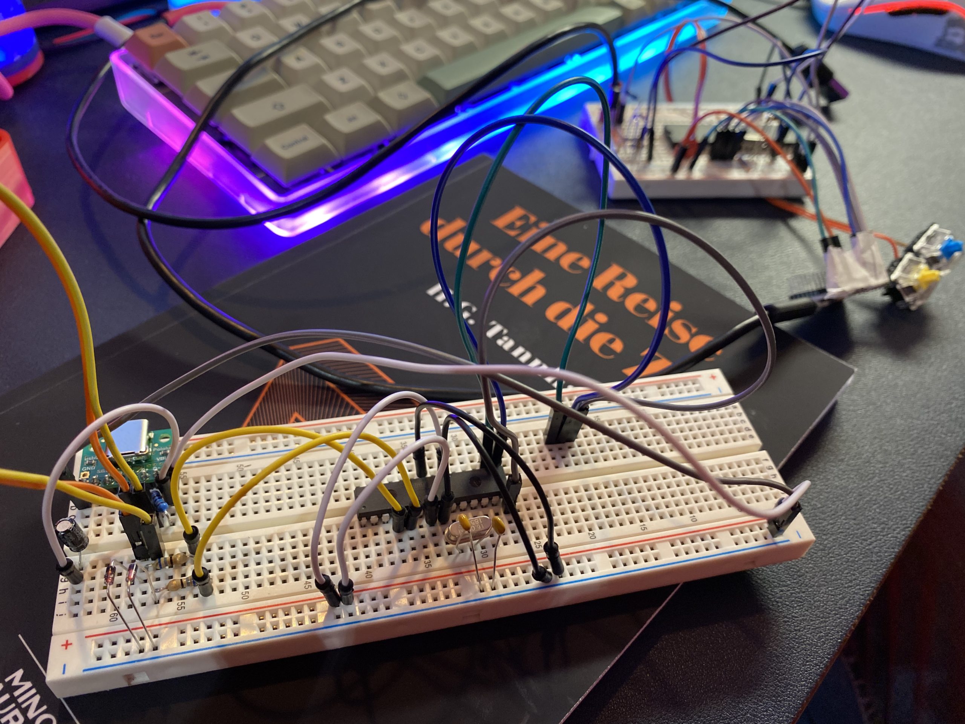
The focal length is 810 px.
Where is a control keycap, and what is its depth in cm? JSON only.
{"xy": [294, 154], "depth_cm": 22.7}
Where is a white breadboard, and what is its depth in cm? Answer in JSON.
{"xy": [418, 568], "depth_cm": 17.2}
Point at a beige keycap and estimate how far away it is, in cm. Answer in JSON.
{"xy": [274, 116], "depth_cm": 23.5}
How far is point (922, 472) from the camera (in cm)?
20.5
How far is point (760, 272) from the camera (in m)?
0.248
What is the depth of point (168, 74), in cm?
24.7
